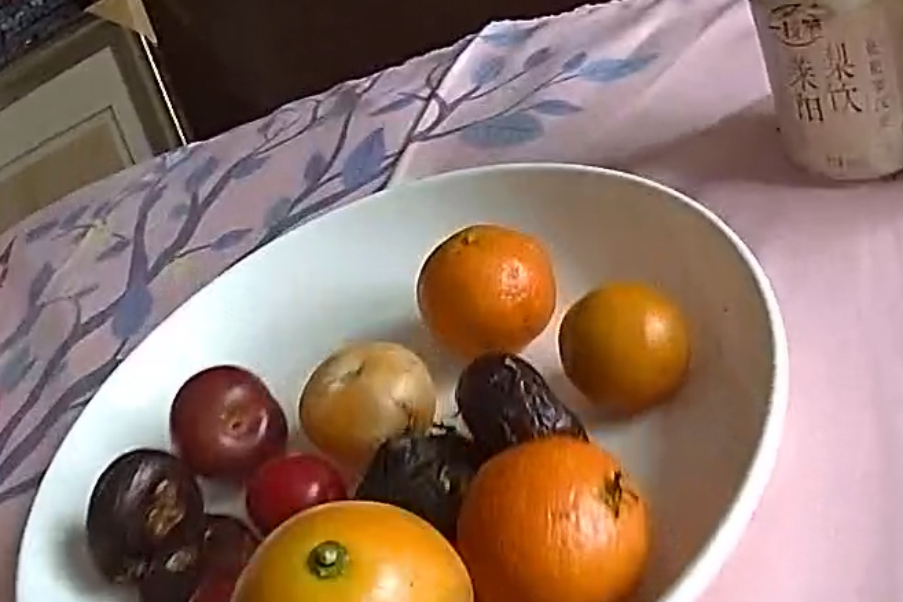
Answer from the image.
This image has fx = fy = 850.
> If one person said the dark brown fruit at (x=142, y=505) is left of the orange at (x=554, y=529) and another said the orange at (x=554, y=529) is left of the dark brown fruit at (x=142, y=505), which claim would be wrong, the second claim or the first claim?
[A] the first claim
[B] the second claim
B
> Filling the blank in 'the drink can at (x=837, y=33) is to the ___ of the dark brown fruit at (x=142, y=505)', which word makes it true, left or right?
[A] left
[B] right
B
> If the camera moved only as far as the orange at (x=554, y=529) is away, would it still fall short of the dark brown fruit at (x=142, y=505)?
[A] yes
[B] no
A
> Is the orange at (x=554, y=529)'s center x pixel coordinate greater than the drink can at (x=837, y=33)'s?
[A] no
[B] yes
A
